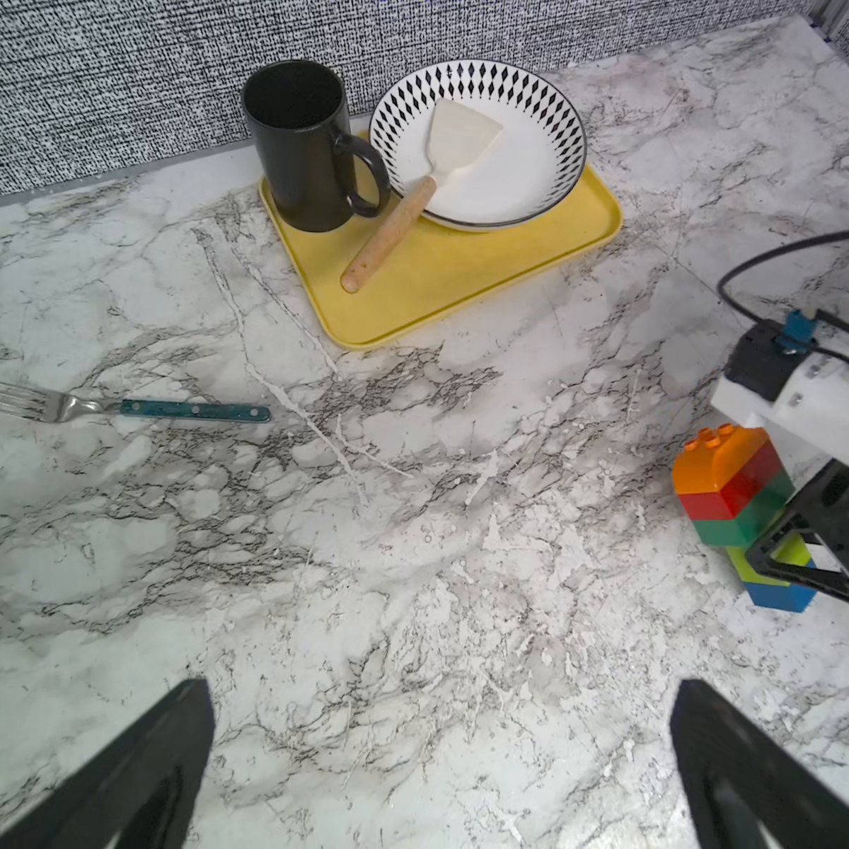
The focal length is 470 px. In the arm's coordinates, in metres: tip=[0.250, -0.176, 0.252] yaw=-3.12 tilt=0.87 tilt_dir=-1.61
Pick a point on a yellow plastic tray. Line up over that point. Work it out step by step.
Yellow plastic tray: pixel (473, 285)
Spot straight below the gripper: (411, 663)
Offset right in the image: about 0.052 m
Offset up in the image: about 0.287 m
Image right, in the arm's axes = (cos(yaw), sin(yaw)) = (cos(-3.12), sin(-3.12)) = (-1.000, -0.022)
Image up, in the arm's axes = (-sin(yaw), cos(yaw)) = (0.022, -1.000)
Move = offset right * image right + offset up * image up = 0.052 * (-1.000, -0.022) + 0.287 * (0.022, -1.000) = (-0.046, -0.288) m
Target = tip + move = (0.250, -0.176) + (-0.046, -0.288) = (0.204, -0.464) m
Length of the move = sqrt((-0.046)^2 + (-0.288)^2) = 0.292 m
Lined up before the move (within 0.02 m)? 0.292 >= 0.02, so no
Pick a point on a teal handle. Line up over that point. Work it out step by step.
Teal handle: pixel (180, 409)
Spot straight below the gripper: (411, 663)
Offset right in the image: about -0.180 m
Offset up in the image: about 0.168 m
Image right, in the arm's axes = (cos(yaw), sin(yaw)) = (cos(-3.12), sin(-3.12)) = (-1.000, -0.022)
Image up, in the arm's axes = (-sin(yaw), cos(yaw)) = (0.022, -1.000)
Move = offset right * image right + offset up * image up = -0.180 * (-1.000, -0.022) + 0.168 * (0.022, -1.000) = (0.184, -0.164) m
Target = tip + move = (0.250, -0.176) + (0.184, -0.164) = (0.434, -0.340) m
Length of the move = sqrt(0.184^2 + (-0.164)^2) = 0.246 m
Lined up before the move (within 0.02 m)? 0.246 >= 0.02, so no
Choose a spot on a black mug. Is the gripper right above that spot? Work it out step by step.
Black mug: pixel (301, 148)
Spot straight below the gripper: (411, 663)
Offset right in the image: about -0.091 m
Offset up in the image: about 0.342 m
Image right, in the arm's axes = (cos(yaw), sin(yaw)) = (cos(-3.12), sin(-3.12)) = (-1.000, -0.022)
Image up, in the arm's axes = (-sin(yaw), cos(yaw)) = (0.022, -1.000)
Move = offset right * image right + offset up * image up = -0.091 * (-1.000, -0.022) + 0.342 * (0.022, -1.000) = (0.099, -0.340) m
Target = tip + move = (0.250, -0.176) + (0.099, -0.340) = (0.349, -0.516) m
Length of the move = sqrt(0.099^2 + (-0.340)^2) = 0.354 m
Lined up (within 0.02 m)? 0.354 >= 0.02, so no
